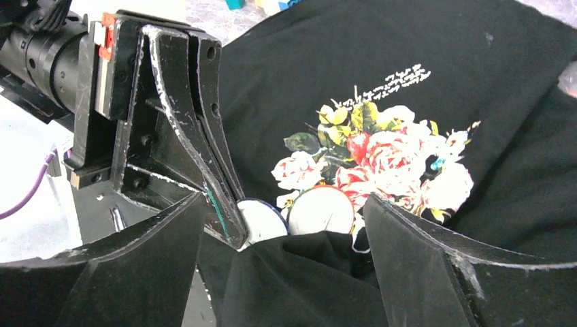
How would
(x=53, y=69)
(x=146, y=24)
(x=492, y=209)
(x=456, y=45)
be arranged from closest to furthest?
(x=146, y=24)
(x=53, y=69)
(x=492, y=209)
(x=456, y=45)

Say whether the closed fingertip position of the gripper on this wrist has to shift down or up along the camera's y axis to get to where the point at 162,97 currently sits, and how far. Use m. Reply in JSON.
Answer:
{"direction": "up", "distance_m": 0.050}

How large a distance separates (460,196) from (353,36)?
26.4 centimetres

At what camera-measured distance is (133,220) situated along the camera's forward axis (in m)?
0.355

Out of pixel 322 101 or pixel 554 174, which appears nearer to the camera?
pixel 554 174

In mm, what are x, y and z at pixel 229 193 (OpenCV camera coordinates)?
(-33, 16, 170)

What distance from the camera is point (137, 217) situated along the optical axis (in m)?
0.355

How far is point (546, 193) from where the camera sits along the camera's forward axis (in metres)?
0.250

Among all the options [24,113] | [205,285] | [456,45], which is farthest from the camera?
[24,113]

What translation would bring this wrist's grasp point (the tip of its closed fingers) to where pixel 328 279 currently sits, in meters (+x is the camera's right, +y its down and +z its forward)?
(0.024, 0.046, 0.012)

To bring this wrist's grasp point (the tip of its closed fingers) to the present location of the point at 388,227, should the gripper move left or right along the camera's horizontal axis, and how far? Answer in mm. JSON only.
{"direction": "right", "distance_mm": 41}

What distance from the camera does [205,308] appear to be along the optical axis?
282 millimetres

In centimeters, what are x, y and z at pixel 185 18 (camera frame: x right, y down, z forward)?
(-19.7, -28.2, 56.6)

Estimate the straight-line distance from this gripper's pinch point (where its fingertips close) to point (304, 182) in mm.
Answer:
171

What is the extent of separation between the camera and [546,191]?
0.252 metres

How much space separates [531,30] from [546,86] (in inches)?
3.42

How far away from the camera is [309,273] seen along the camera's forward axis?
161 mm

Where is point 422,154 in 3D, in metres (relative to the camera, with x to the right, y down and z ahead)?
(0.139, -0.010, 0.300)

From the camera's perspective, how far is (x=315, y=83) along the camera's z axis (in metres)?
0.387

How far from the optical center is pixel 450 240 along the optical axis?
8.6 centimetres

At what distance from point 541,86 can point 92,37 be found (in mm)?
389

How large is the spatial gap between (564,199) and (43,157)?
656 mm

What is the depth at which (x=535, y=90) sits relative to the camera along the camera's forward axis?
299 millimetres

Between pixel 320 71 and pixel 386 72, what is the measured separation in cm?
8.6

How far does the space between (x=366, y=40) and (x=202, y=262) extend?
35.0 centimetres

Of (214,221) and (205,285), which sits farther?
(205,285)

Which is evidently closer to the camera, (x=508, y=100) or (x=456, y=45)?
(x=508, y=100)
